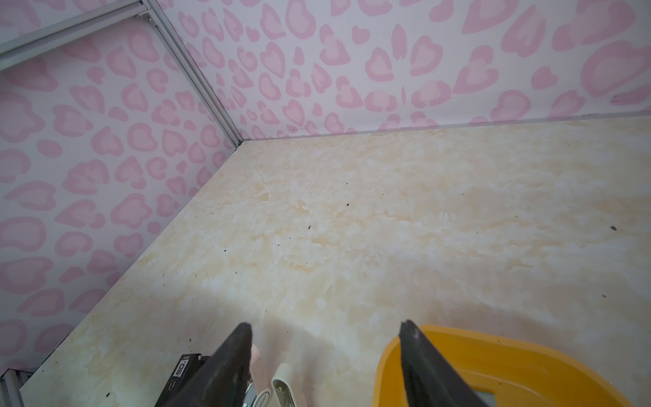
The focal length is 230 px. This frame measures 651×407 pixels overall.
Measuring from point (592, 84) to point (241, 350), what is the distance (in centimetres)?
58.2

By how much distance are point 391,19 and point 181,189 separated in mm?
698

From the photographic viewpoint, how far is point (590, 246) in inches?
10.11

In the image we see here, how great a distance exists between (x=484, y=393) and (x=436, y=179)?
278 millimetres

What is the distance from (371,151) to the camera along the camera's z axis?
1.666 ft

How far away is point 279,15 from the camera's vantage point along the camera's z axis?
48.9 centimetres

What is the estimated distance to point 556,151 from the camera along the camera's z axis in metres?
0.348

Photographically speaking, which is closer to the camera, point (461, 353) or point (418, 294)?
point (461, 353)

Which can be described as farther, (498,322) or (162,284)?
(162,284)

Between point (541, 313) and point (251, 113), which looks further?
point (251, 113)

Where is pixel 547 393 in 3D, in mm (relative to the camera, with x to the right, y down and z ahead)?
(189, 150, 191)

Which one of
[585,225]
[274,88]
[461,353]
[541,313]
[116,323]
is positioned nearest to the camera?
[461,353]

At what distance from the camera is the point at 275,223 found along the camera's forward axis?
18.34 inches

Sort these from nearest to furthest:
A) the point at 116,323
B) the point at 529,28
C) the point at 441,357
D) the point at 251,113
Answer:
the point at 441,357
the point at 529,28
the point at 116,323
the point at 251,113

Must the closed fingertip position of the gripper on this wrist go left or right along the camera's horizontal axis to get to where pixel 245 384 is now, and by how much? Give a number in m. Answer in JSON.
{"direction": "left", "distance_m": 0.029}

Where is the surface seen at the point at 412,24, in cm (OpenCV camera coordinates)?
(15.8, -29.9, 40.5)

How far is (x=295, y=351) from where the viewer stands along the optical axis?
11.58 inches

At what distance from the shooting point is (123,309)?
0.459 metres

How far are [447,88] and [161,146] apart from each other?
2.446 feet

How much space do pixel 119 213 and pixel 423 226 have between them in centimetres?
72.5

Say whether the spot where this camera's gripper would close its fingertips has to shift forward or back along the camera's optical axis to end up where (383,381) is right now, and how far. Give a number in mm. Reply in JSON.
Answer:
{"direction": "forward", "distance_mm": 99}

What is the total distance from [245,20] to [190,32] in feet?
0.665

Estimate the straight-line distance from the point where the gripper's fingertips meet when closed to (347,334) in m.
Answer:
0.220

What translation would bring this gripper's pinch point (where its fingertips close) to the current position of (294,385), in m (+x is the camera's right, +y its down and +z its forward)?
(-0.027, 0.113, 0.125)

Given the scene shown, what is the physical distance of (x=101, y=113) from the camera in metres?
0.547

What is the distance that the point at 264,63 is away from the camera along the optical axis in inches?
22.97

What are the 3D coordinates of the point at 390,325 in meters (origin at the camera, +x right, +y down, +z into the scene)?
(0.081, 0.137, 0.276)
